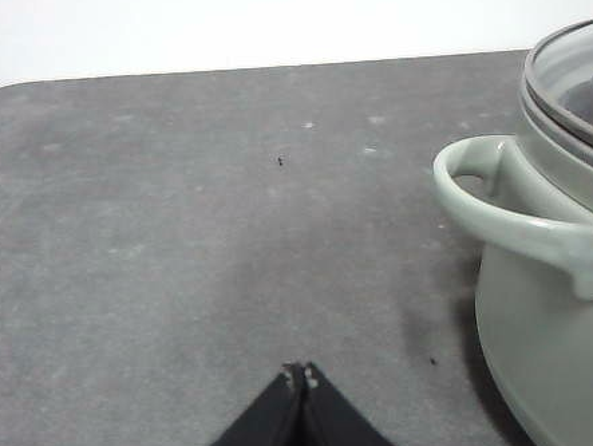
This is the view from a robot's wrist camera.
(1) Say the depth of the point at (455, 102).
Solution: 60.6 cm
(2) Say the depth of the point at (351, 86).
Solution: 66.8 cm
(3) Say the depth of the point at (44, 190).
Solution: 48.9 cm
